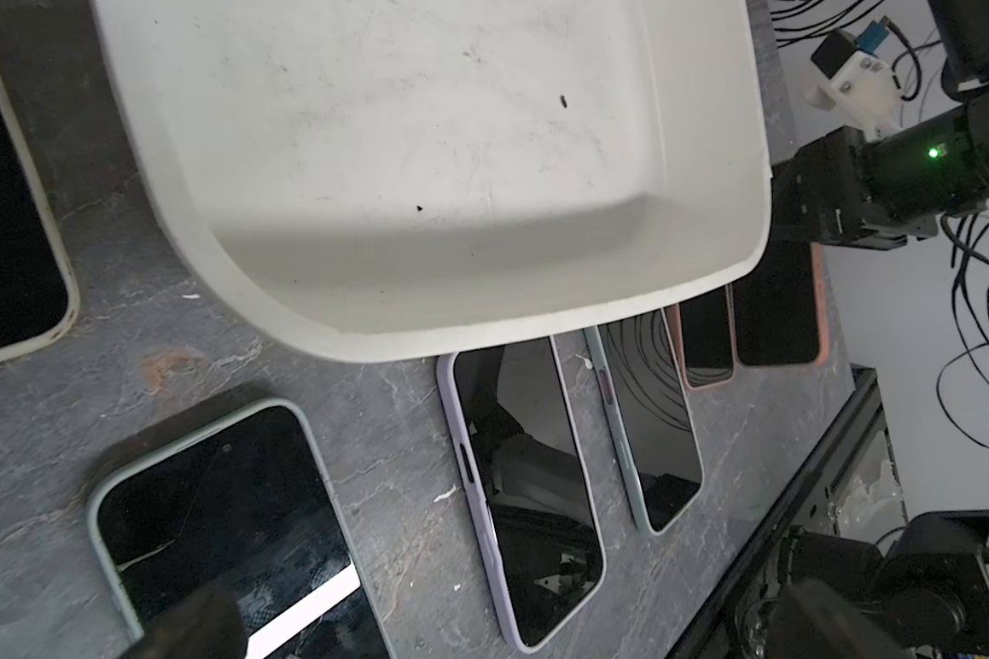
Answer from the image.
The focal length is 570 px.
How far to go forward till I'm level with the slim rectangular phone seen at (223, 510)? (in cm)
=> about 8.5 centimetres
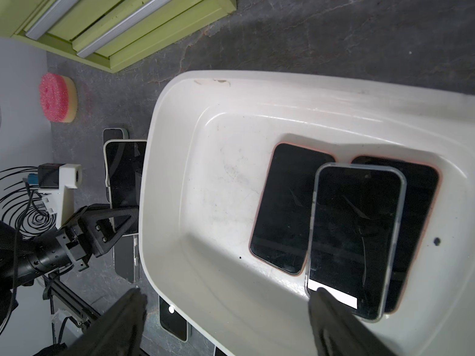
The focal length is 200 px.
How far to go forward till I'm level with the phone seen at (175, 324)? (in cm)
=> about 16.5 centimetres
